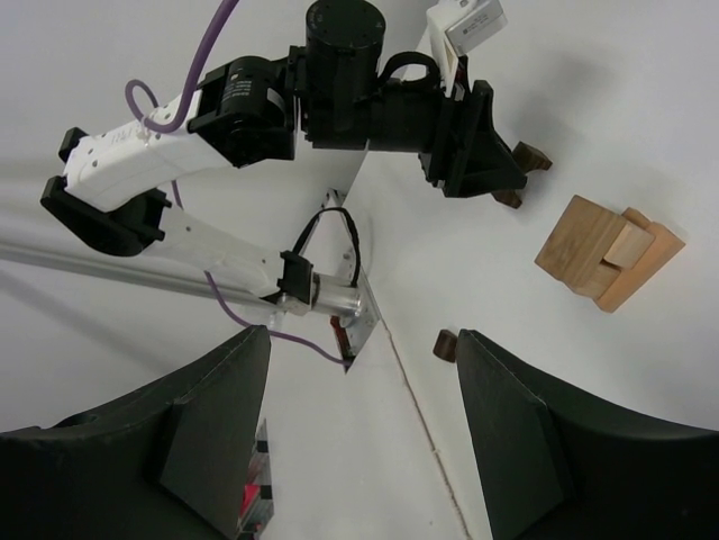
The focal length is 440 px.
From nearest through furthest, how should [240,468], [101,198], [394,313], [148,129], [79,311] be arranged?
[240,468] < [148,129] < [101,198] < [394,313] < [79,311]

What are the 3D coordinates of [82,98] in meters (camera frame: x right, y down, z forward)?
(-0.519, -0.322, 0.795)

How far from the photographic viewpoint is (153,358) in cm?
122.2

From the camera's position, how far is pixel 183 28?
0.768 m

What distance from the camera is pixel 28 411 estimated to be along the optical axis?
1.225 meters

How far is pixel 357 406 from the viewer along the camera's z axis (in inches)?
26.82

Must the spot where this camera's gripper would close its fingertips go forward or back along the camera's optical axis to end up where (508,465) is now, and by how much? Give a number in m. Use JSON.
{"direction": "back", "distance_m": 0.053}

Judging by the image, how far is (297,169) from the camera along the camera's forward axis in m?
0.979

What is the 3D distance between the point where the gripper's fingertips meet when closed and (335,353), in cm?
65.3

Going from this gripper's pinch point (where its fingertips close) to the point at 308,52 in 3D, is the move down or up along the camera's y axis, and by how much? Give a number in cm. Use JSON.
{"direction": "up", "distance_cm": 18.0}

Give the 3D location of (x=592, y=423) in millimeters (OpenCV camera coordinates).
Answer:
(36, 24, 71)

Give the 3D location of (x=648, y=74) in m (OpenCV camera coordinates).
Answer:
(0.239, -0.170, 0.371)

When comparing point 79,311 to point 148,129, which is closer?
point 148,129

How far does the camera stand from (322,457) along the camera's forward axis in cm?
74.7

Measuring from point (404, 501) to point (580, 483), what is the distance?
526 mm

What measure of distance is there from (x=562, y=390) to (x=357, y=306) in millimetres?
652

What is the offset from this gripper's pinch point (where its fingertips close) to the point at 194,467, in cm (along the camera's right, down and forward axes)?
(-3.1, 1.6, -6.2)

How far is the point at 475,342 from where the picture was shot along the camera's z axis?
0.126 metres

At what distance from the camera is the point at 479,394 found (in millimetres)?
119

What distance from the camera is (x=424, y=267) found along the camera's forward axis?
61.3cm

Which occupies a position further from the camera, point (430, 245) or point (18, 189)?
point (18, 189)

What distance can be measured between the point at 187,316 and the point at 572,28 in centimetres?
105.0

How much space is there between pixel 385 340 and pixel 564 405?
57.5cm

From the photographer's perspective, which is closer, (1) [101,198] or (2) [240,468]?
(2) [240,468]

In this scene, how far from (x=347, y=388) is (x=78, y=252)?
2.084ft

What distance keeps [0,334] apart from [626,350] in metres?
1.318

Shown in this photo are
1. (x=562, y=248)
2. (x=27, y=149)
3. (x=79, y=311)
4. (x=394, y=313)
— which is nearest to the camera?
(x=562, y=248)
